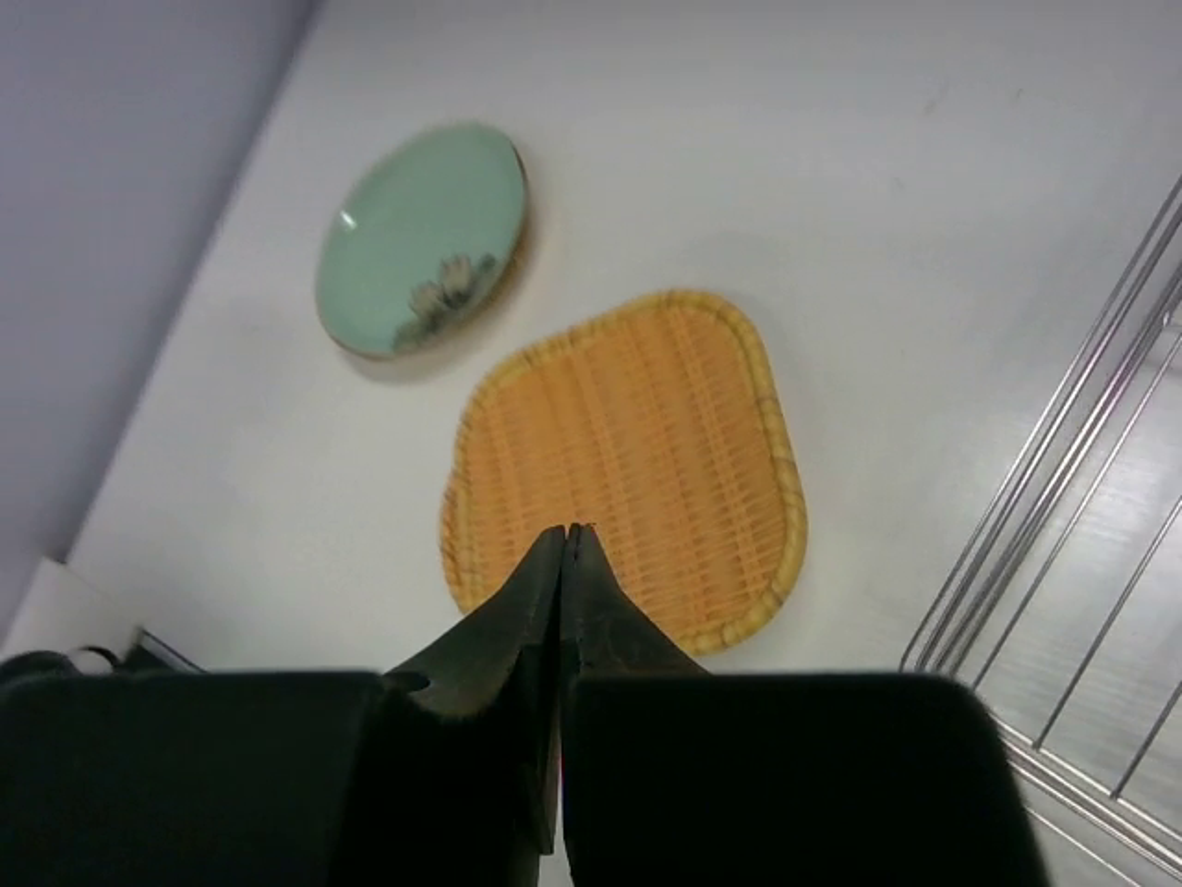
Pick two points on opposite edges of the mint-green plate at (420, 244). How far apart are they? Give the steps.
Real span ≈ 19.3 cm
Edges: (321, 320), (520, 161)
Apparent span = √((520 − 321)² + (320 − 161)²) = 255 px
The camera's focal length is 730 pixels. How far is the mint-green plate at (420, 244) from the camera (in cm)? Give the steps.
Depth = focal length × real span ÷ apparent span = 730 × 19.3 ÷ 255 = 55.3 cm
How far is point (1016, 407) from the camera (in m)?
0.35
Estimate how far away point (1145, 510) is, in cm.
31.8
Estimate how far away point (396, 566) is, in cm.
48.4
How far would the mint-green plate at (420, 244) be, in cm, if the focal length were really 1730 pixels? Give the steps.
Depth = focal length × real span ÷ apparent span = 1730 × 19.3 ÷ 255 = 130.9 cm
